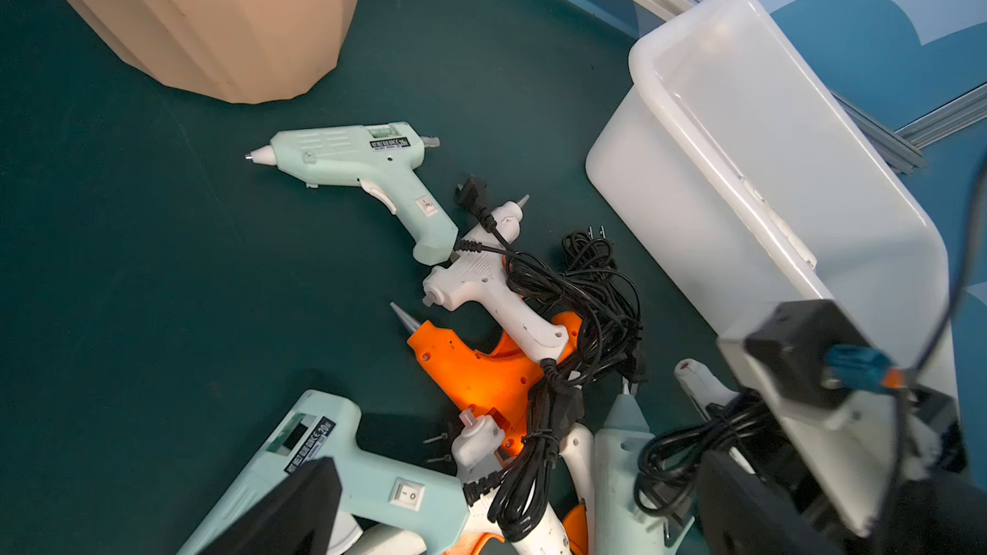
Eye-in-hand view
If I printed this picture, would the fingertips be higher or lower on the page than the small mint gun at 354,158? Lower
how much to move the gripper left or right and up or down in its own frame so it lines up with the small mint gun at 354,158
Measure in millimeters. 111 mm to the left, then 29 mm up
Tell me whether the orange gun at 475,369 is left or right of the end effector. Left
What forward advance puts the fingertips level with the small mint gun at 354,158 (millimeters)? 183 mm
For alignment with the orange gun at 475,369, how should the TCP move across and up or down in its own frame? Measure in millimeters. 29 mm to the left, then 82 mm down
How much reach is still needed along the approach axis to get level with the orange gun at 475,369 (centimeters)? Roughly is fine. 12 cm
